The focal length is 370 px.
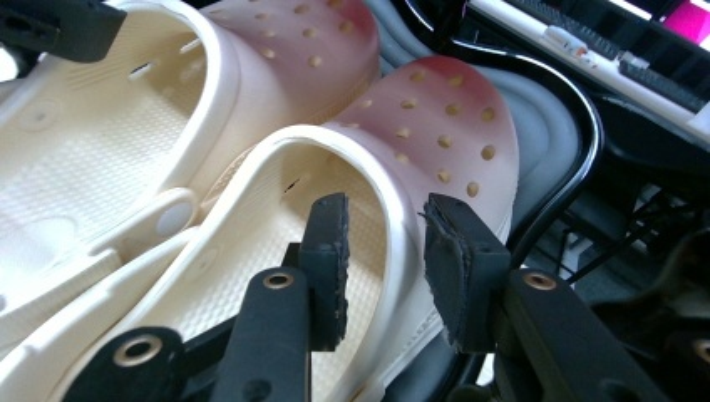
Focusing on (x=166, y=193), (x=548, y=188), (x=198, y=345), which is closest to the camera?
(x=198, y=345)

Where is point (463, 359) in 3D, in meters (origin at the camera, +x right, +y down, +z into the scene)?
(0.055, 0.080, 0.183)

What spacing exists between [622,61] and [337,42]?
129.5 cm

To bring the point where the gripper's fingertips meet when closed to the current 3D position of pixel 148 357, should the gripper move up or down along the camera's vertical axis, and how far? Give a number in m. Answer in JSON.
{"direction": "down", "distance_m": 0.017}

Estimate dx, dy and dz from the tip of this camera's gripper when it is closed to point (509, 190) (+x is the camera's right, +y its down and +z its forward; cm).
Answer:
(6.5, -1.2, 5.9)

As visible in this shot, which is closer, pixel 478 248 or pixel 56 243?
pixel 478 248

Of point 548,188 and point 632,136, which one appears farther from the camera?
point 632,136

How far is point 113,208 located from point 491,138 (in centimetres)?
17.4

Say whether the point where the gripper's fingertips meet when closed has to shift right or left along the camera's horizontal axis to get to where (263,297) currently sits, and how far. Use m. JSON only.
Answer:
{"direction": "left", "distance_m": 0.025}

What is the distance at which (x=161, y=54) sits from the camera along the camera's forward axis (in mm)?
156

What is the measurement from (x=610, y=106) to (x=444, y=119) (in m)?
0.958

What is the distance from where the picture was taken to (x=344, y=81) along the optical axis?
190mm

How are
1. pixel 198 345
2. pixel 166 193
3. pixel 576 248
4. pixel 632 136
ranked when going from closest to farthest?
pixel 198 345, pixel 166 193, pixel 632 136, pixel 576 248

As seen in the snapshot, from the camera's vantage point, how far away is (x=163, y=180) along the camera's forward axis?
5.08 inches

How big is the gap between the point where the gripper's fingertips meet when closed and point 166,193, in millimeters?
77

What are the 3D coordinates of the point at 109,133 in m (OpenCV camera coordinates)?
(-0.111, -0.031, 0.164)

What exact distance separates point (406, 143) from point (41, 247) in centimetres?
15.8

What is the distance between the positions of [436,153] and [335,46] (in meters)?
0.078

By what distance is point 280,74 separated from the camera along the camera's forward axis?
0.540 feet

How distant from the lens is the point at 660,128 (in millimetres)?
898

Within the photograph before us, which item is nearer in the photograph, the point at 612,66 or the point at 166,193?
the point at 166,193

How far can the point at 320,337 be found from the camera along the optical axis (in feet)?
0.243

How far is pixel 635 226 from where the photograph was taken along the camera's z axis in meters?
1.146

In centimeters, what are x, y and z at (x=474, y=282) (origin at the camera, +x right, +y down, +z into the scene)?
(2.4, 1.7, 7.4)

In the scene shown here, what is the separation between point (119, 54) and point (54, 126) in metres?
0.042

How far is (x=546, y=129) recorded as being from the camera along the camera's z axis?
10.10 inches

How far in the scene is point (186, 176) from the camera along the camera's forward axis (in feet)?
0.421
